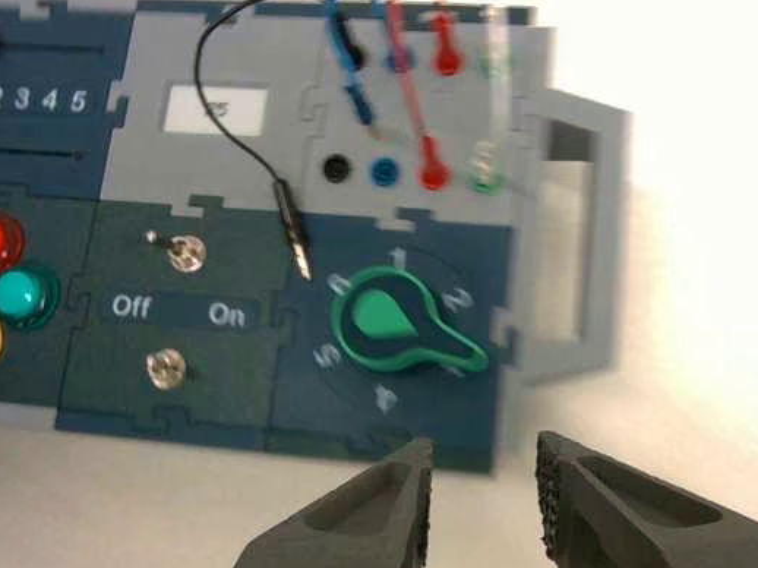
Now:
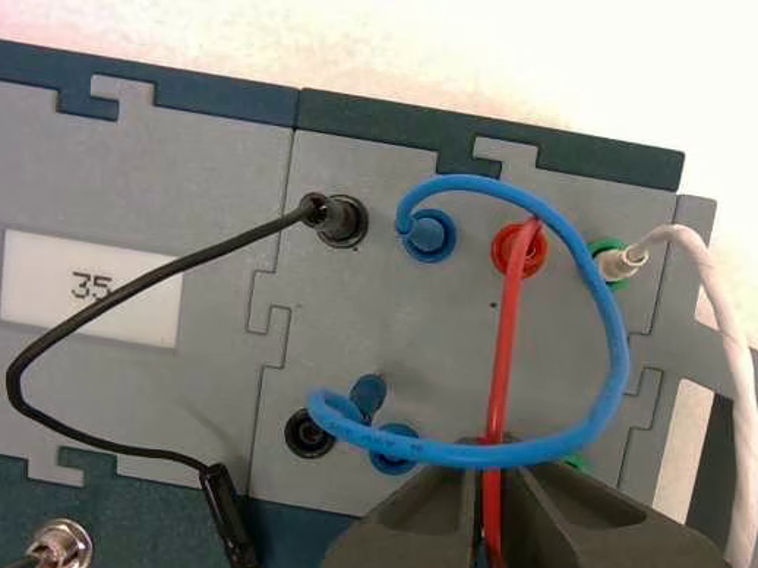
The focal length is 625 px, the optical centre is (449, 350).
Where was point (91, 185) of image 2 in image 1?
[219, 56]
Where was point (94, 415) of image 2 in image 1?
[212, 175]
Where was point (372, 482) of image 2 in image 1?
[371, 193]
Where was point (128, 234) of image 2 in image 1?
[236, 78]
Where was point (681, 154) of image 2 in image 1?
[535, 8]
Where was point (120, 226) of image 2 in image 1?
[234, 74]
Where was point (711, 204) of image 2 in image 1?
[554, 29]
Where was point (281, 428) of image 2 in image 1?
[319, 167]
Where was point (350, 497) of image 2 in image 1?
[357, 204]
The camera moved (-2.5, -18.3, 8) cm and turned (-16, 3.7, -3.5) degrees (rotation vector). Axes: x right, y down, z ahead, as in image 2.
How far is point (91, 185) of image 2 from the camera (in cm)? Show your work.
Match in image 1: (219, 56)
Lens distortion: small
With the camera's turn undone = (219, 56) rotated by (16, -3.7, 3.5) degrees = (146, -231)
Disparity in y = -231 − 185 = -416 px
Pixels from centre = -231 − 350 = -581 px
Depth = (focal length × move down − pixels from centre × move ahead) / disparity = (625 × (-18.3) − (-581) × 8) / (-416) = (-11437.5 − (-4648)) / (-416) = -6789.5 / (-416) = 16.3 cm
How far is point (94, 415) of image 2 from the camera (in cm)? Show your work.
Match in image 1: (212, 175)
Lens distortion: small
With the camera's turn undone = (212, 175) rotated by (16, -3.7, 3.5) degrees = (147, -63)
Disparity in y = -63 − 415 = -478 px
Pixels from centre = -63 − 350 = -413 px
Depth = (focal length × move down − pixels from centre × move ahead) / disparity = (625 × (-18.3) − (-413) × 8) / (-478) = (-11437.5 − (-3304)) / (-478) = -8133.5 / (-478) = 17.0 cm
